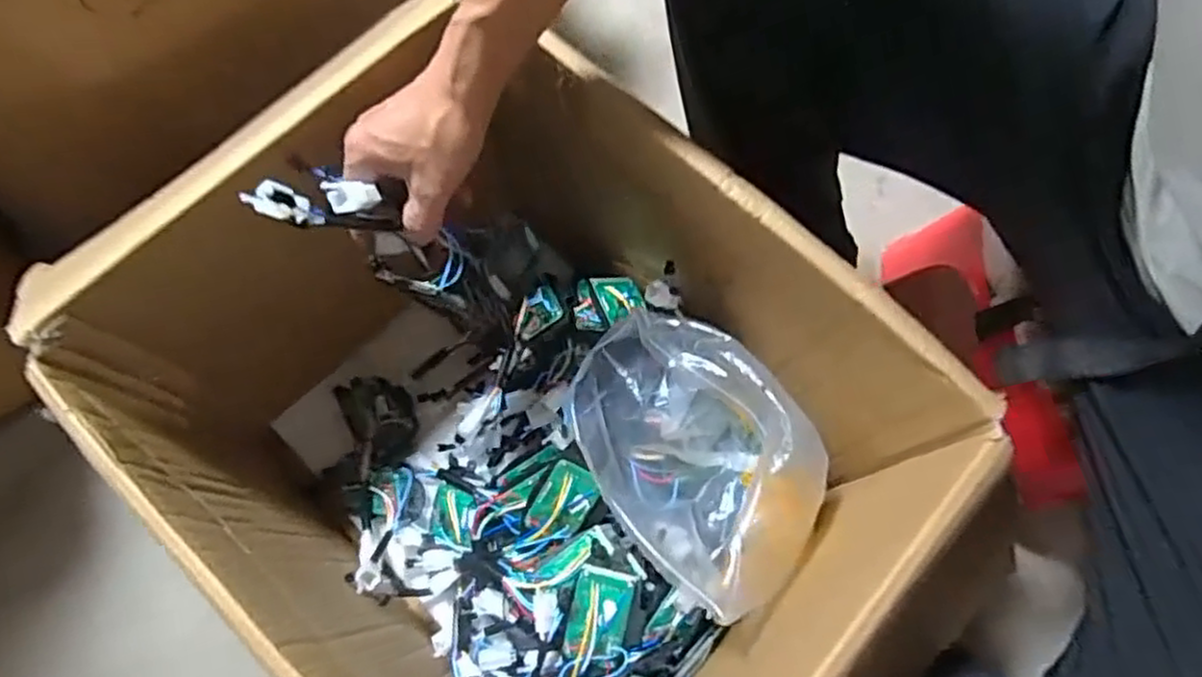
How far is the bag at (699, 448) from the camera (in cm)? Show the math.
Endpoints: (602, 336), (797, 565)
Real span ≈ 26.5 cm
Span in the image = √((797 − 602)² + (565 − 336)²) = 301 px
Focal length ≈ 730 px
Distance from the camera = focal length × real span ÷ span in the image = 730 × 26.5 ÷ 301 = 64.3 cm
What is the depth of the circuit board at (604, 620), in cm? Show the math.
Endpoints: (602, 567), (578, 676)
Real span ≈ 10.0 cm
Span in the image = √((602 − 578)² + (676 − 567)²) = 112 px
Distance from the camera = focal length × real span ÷ span in the image = 730 × 10.0 ÷ 112 = 65.2 cm
